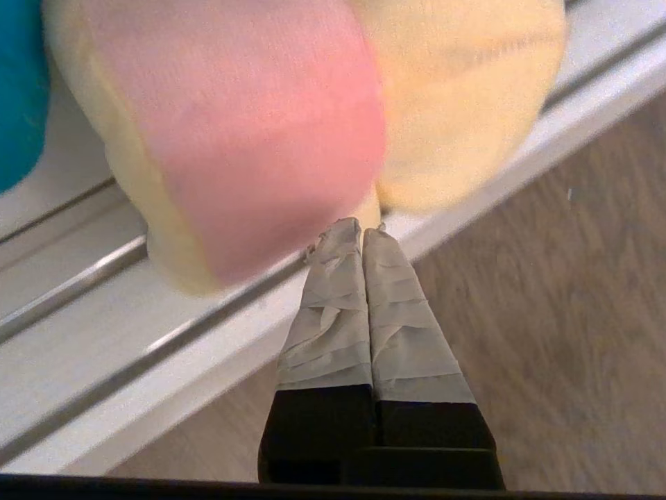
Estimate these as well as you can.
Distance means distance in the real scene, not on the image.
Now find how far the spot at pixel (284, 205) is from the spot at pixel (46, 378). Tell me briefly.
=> 4.5 inches or so.
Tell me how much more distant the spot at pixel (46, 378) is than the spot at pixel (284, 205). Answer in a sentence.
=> Depth difference is 1.2 inches.
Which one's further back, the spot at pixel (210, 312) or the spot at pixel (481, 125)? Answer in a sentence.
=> My answer is the spot at pixel (210, 312).
